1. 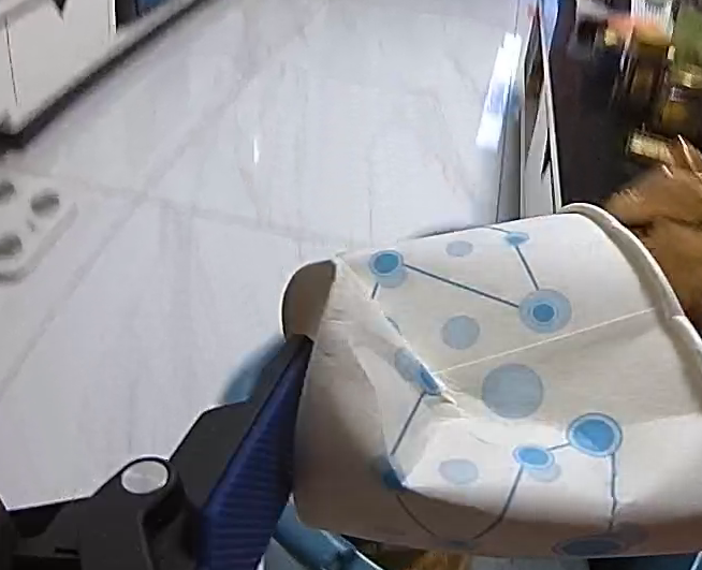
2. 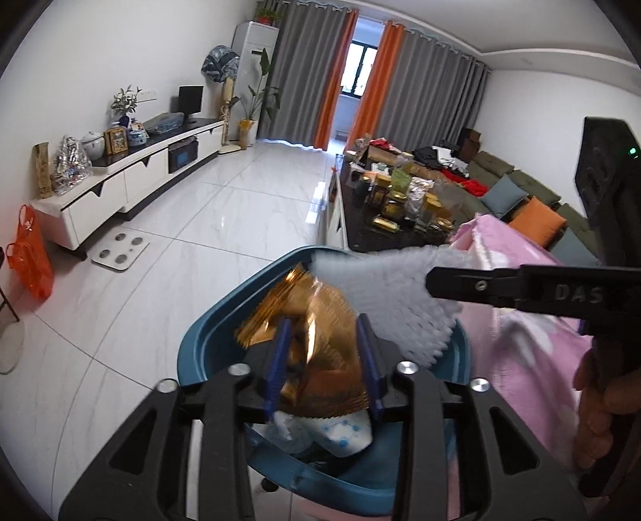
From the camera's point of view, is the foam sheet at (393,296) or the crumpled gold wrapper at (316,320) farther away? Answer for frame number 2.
the foam sheet
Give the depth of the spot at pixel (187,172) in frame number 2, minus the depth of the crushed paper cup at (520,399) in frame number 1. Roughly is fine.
1696 millimetres
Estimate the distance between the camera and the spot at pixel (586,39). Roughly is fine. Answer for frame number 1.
approximately 1281 millimetres
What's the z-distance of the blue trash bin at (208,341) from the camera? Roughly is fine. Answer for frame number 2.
approximately 135 millimetres
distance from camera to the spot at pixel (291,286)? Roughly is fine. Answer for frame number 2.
approximately 127 millimetres
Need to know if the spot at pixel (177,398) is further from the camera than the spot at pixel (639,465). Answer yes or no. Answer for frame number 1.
yes
